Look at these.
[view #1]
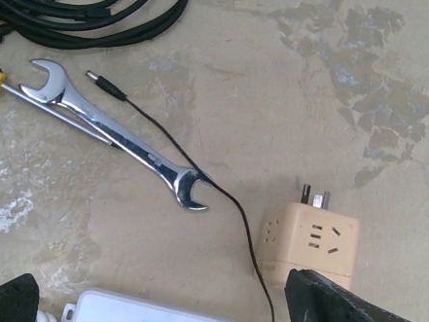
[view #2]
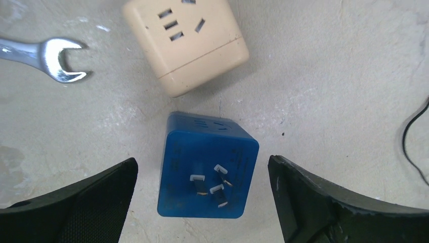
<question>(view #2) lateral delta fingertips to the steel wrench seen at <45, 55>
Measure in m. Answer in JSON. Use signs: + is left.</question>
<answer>{"left_m": 0.118}</answer>
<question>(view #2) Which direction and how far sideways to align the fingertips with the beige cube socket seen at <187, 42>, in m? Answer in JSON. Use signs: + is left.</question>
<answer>{"left_m": 0.009}</answer>
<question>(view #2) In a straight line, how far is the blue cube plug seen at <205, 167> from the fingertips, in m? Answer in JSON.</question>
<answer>{"answer_m": 0.013}</answer>
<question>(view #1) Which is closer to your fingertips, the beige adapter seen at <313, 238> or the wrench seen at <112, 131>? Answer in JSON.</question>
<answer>{"answer": "beige adapter"}</answer>
